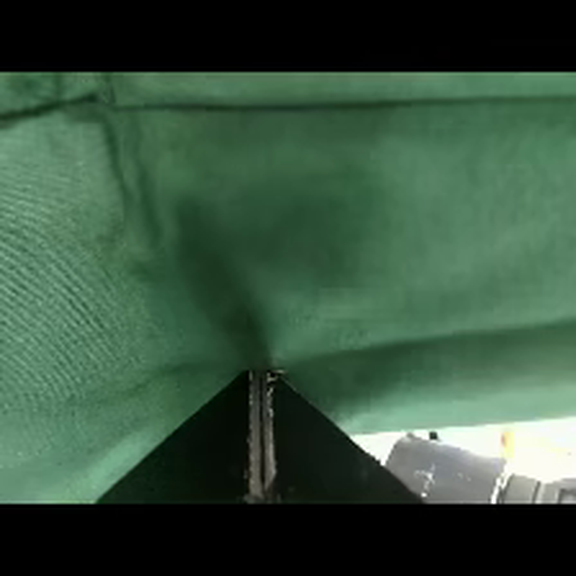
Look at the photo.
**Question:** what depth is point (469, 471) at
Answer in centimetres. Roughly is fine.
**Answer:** 37 centimetres.

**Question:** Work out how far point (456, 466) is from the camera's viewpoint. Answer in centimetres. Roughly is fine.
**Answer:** 37 centimetres.

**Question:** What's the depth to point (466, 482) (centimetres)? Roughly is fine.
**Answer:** 36 centimetres.

